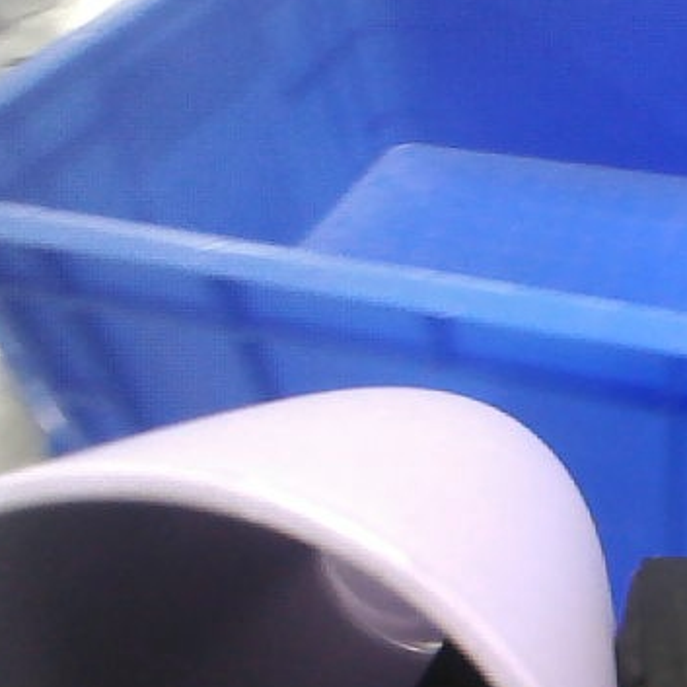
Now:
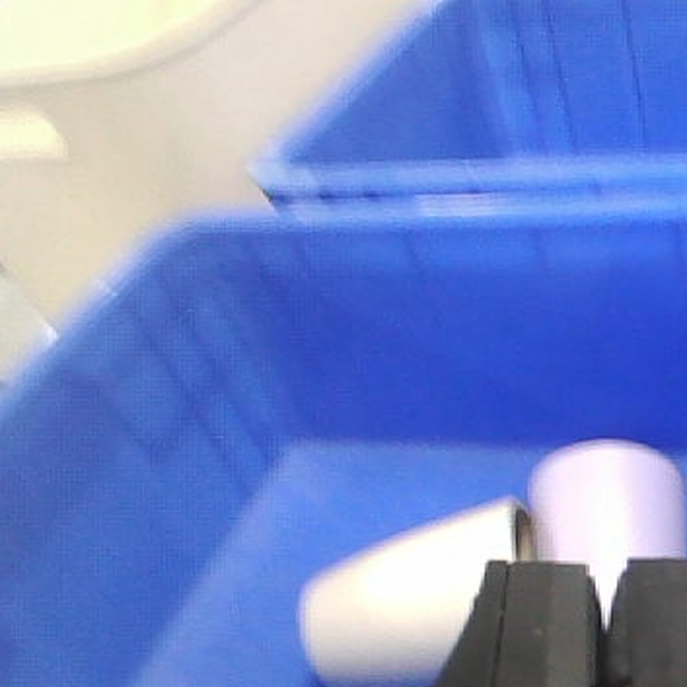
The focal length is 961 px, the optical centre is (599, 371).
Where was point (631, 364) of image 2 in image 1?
out of view
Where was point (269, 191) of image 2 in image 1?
out of view
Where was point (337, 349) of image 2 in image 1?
[465, 38]
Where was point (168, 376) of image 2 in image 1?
[305, 23]
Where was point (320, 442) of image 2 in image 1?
[423, 146]
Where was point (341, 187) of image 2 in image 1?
out of view
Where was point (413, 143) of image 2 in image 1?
out of view
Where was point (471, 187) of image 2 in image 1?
out of view
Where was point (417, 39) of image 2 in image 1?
out of view
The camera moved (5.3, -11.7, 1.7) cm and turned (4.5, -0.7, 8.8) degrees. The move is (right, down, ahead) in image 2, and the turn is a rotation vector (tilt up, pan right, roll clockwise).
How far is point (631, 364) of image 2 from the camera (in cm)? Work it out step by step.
Same point in image 1: out of view, so can't triangulate
Depth ≈ 49.4 cm
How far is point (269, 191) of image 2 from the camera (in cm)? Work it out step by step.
Same point in image 1: out of view, so can't triangulate
Depth ≈ 53.7 cm
